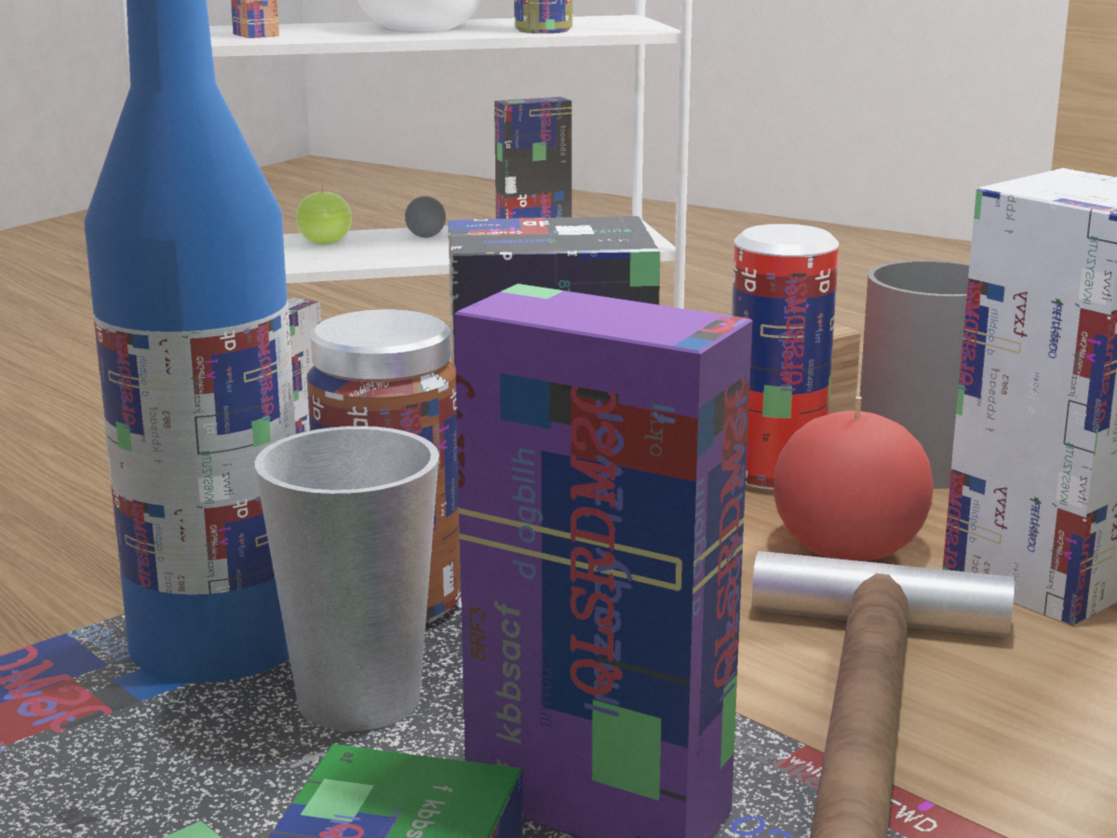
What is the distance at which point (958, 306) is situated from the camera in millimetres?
819

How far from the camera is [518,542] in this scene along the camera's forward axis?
0.53 metres

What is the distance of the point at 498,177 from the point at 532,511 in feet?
5.04

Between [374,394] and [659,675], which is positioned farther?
[374,394]

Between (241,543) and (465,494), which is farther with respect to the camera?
(241,543)

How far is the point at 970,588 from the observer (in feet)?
2.25

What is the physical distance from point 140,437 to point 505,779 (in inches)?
8.04

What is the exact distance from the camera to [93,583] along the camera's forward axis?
2.37 m

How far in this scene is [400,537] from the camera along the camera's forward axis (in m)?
0.60

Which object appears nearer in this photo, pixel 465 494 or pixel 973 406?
pixel 465 494

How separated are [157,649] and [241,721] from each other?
0.06 m

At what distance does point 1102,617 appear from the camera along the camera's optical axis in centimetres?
71.4

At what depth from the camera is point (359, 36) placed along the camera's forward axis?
6.182ft

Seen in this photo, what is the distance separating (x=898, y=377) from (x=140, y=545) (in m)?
0.40

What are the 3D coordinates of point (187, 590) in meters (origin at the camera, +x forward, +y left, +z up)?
(0.647, 0.149, -0.069)

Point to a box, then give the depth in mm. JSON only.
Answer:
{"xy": [602, 555], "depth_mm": 517}

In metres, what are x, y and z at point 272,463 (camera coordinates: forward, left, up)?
(0.621, 0.110, -0.017)

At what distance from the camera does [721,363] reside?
0.49m

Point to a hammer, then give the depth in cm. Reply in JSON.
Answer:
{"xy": [873, 662], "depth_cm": 62.3}
